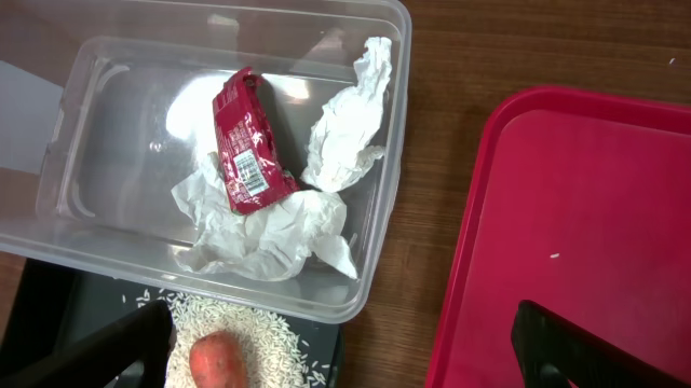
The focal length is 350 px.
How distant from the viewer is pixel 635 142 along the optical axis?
0.26m

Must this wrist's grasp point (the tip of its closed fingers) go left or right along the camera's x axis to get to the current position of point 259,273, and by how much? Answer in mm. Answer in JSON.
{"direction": "left", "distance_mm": 57}

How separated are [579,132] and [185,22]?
1.054ft

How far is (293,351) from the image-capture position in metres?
0.28

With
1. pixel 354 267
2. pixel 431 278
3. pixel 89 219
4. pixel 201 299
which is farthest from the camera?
pixel 89 219

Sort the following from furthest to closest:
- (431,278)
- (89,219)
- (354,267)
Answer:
(89,219) → (431,278) → (354,267)

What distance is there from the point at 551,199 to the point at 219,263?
0.25m

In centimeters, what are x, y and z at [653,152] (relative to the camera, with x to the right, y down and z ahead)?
(23.2, -3.2, 26.1)

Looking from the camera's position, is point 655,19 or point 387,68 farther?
point 655,19

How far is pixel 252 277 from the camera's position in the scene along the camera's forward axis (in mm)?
228

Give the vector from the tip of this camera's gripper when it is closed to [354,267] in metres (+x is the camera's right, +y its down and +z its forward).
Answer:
(0.007, 0.019, 0.160)

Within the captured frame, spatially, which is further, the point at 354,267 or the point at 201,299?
the point at 201,299

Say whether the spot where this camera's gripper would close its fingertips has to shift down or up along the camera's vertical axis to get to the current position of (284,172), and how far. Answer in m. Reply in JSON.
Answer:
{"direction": "up", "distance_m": 0.050}

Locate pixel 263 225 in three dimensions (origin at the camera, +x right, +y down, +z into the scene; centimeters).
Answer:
(-6.4, 2.4, 27.3)

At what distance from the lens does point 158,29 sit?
11.89 inches

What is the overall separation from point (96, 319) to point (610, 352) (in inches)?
14.72

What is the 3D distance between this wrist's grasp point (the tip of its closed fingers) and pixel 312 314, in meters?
0.10

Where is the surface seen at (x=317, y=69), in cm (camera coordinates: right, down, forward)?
(-2.4, -10.8, 30.0)

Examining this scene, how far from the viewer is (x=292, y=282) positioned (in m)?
0.24

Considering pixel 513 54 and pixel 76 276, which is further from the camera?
pixel 76 276

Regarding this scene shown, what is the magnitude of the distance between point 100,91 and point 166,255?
0.577 ft

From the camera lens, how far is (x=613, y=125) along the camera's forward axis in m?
0.27

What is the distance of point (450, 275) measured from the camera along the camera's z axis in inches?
10.17

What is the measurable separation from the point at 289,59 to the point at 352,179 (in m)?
0.12

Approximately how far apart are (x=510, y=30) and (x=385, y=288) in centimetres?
23.8

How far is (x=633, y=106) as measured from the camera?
255mm

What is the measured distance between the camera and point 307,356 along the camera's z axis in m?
0.28
